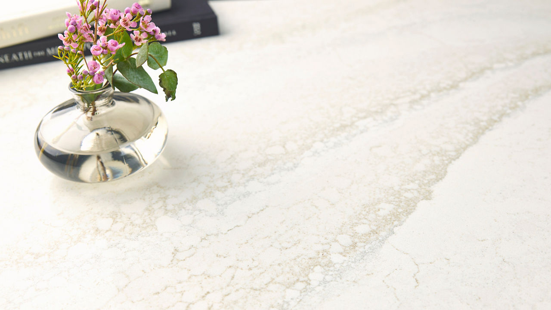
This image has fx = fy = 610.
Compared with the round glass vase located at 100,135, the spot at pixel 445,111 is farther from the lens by 15.1 cm.
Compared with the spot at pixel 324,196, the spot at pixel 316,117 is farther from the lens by 11.1 cm.
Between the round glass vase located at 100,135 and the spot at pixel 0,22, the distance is 29.8 cm.
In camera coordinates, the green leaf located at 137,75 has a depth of 49.8 cm.
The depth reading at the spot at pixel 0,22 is 72.5 cm.
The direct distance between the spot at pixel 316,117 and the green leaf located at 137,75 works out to 24.0 cm.
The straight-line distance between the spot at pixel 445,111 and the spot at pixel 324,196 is 20.4 cm.
